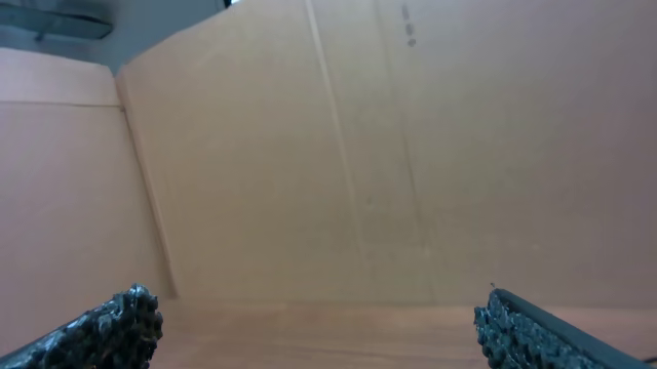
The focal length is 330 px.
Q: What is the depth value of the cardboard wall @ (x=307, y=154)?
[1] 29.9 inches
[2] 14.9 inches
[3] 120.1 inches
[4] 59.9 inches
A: 1
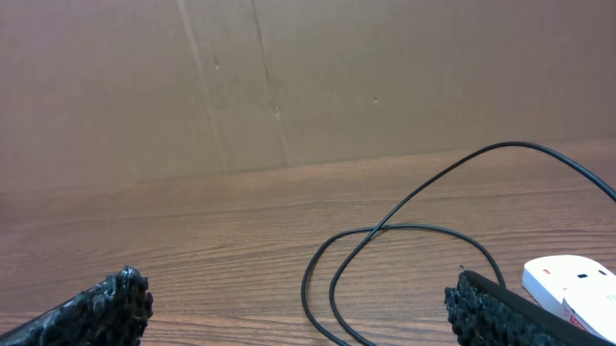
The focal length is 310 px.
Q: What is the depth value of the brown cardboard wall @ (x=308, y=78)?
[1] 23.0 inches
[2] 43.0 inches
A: 1
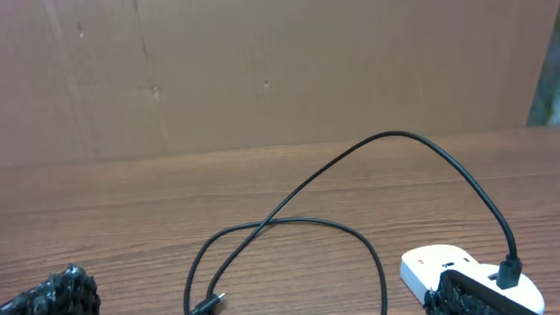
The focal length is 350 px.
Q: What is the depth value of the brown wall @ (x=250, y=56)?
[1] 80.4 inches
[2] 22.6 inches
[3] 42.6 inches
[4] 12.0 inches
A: 2
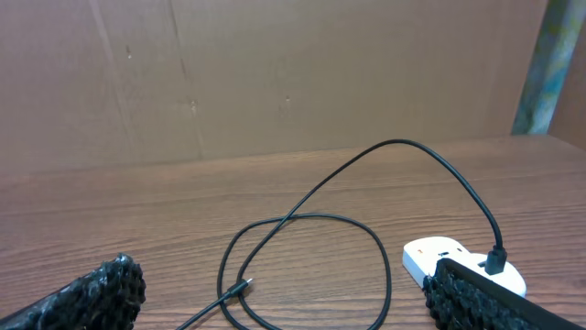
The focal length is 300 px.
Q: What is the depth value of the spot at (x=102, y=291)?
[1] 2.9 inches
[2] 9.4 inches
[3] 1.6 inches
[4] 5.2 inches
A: 1
